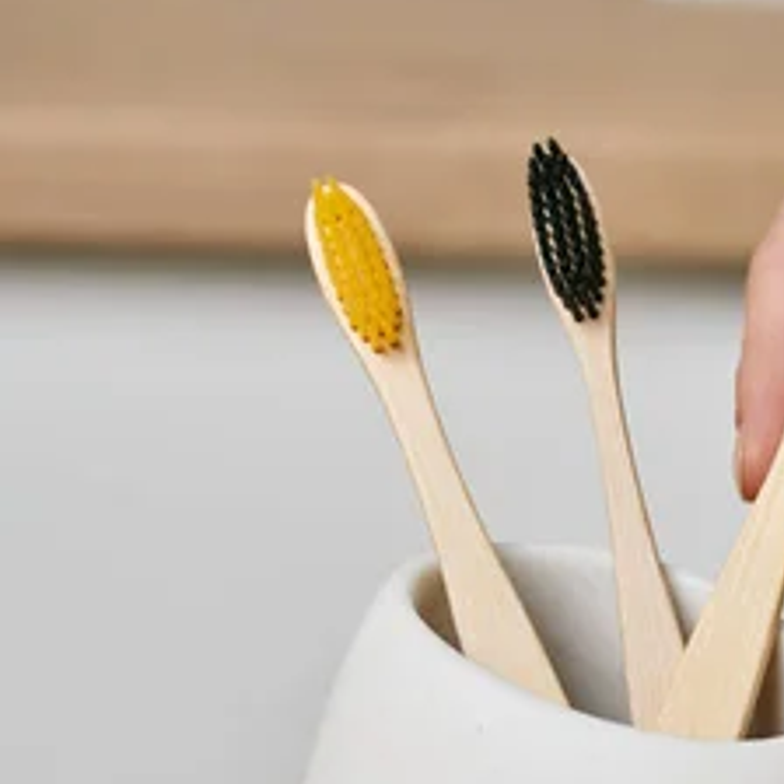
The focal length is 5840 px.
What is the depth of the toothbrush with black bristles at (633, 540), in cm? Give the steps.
Edges: (543, 143), (659, 723)
True size: about 11.9 cm
Size in the image = sqrt((659 - 543)^2 + (723 - 143)^2) = 591 px
Distance from the camera = focal length * true size / size in the image = 5840 * 11.9 / 591 = 117.6 cm
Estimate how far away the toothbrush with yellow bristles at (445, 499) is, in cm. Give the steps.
Edges: (321, 181), (521, 689)
True size: about 10.9 cm
Size in the image = sqrt((521 - 321)^2 + (689 - 181)^2) = 546 px
Distance from the camera = focal length * true size / size in the image = 5840 * 10.9 / 546 = 116.6 cm
